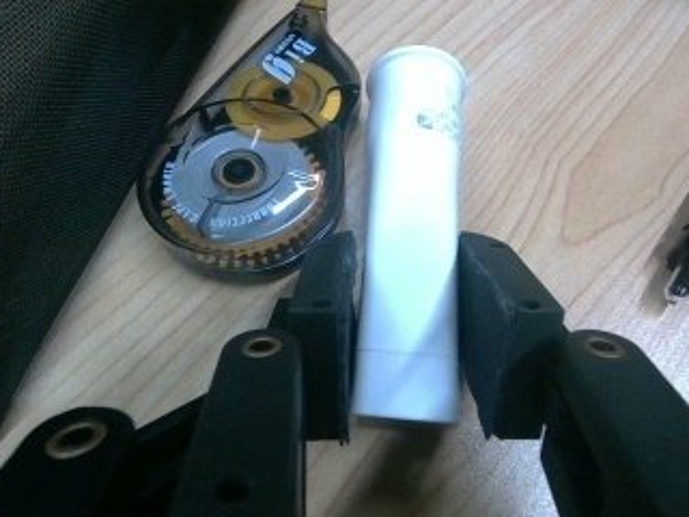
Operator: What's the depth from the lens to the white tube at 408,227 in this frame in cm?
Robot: 8.8
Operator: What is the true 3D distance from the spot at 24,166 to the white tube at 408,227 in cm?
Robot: 7.3
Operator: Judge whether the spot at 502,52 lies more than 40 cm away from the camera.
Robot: No
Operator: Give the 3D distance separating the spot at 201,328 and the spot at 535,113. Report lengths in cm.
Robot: 11.3
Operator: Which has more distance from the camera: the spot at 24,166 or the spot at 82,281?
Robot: spot at 82,281
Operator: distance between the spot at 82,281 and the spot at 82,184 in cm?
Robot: 2.5
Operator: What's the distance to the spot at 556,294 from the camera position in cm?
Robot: 11.3
